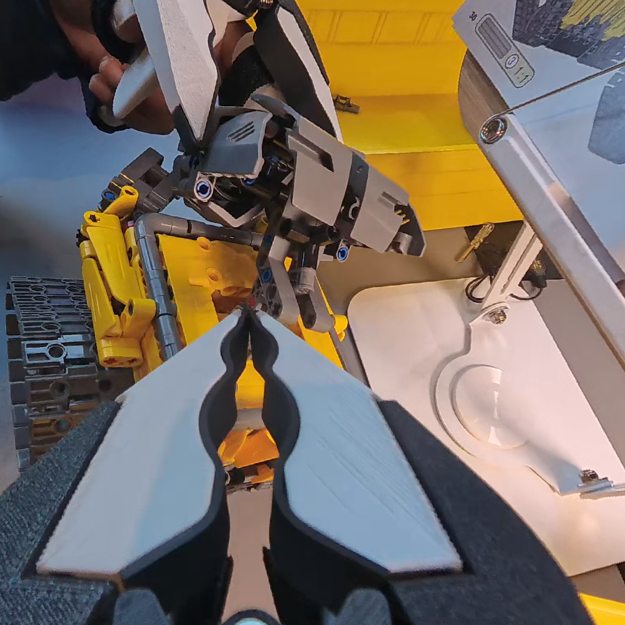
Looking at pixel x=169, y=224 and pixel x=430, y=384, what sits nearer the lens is pixel x=169, y=224.
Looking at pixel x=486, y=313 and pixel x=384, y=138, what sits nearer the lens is pixel x=486, y=313.
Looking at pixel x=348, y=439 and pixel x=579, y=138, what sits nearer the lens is pixel x=348, y=439.
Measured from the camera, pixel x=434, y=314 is 0.375 metres away.
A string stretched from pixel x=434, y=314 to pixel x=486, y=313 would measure 0.037 metres.
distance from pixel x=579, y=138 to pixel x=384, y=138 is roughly 0.293 metres
